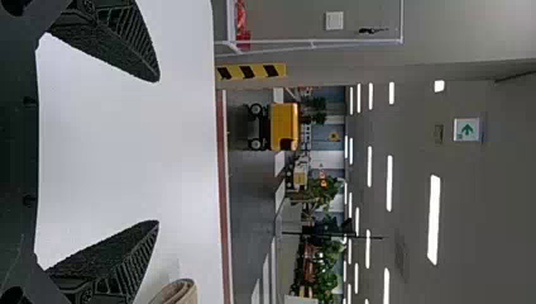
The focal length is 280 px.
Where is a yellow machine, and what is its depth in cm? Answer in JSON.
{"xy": [278, 117], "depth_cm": 416.9}
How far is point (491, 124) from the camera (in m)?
2.655
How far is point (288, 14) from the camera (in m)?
2.069
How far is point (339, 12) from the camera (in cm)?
198.6
